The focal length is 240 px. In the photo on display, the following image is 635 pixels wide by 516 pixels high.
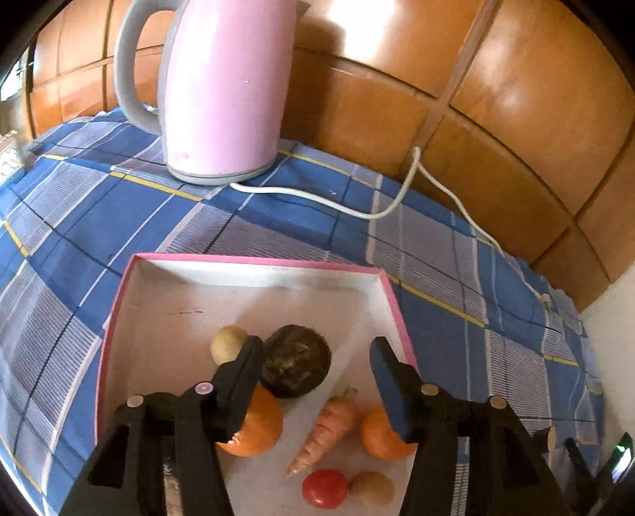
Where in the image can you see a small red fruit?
[324, 488]

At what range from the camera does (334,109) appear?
0.321 meters

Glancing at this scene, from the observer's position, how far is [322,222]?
24.8 centimetres

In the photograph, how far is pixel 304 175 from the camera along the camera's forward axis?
29.5cm

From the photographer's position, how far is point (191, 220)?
204mm

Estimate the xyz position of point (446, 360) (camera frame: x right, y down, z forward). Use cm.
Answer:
(12.4, 7.9, 19.7)

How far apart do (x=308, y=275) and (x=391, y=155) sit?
0.981ft

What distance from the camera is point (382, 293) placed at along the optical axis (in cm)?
18.1

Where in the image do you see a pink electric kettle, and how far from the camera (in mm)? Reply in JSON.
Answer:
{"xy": [222, 87], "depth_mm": 161}

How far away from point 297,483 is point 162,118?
33.9 cm

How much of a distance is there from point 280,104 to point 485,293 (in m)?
0.351

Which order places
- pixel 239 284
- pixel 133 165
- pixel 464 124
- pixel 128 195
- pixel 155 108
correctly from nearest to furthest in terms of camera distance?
pixel 239 284 < pixel 128 195 < pixel 133 165 < pixel 464 124 < pixel 155 108

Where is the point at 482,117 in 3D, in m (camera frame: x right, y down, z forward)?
(0.261, -0.249, 0.252)

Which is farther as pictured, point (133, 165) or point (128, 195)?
point (133, 165)

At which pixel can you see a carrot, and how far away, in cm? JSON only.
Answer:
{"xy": [326, 431], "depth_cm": 11.9}

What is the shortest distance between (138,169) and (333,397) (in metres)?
0.334

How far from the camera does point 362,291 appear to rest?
0.196 meters

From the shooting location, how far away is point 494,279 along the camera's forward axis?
0.298 meters

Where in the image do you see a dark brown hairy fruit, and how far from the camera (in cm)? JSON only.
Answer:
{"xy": [297, 360], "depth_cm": 13.1}

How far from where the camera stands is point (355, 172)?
33.6 cm

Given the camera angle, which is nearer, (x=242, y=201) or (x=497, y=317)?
(x=242, y=201)

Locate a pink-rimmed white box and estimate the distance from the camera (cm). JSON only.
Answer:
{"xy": [254, 260], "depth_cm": 16.2}
